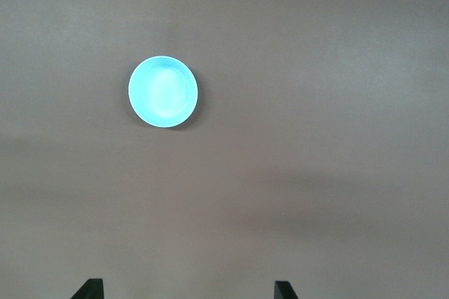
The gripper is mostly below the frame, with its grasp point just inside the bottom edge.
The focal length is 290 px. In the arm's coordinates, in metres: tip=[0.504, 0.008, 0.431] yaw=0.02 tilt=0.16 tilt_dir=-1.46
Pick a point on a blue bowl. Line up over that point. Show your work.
Blue bowl: at (162, 86)
Spot straight below the gripper: (199, 152)
Error right in the picture ≈ -0.065 m
Error up in the picture ≈ 0.126 m
Picture right, in the arm's axes = (cos(yaw), sin(yaw)) = (cos(0.02), sin(0.02)) = (1.000, 0.020)
Picture up, in the arm's axes = (-sin(yaw), cos(yaw)) = (-0.020, 1.000)
Move = error right · picture right + error up · picture up = -0.065 · (1.000, 0.020) + 0.126 · (-0.020, 1.000) = (-0.068, 0.125) m
New position = tip + move = (0.504, 0.008) + (-0.068, 0.125) = (0.436, 0.133) m
Length of the move = √((-0.068)² + 0.125²) = 0.142 m
Already lined up (within 0.02 m)? 0.142 ≥ 0.02, so no
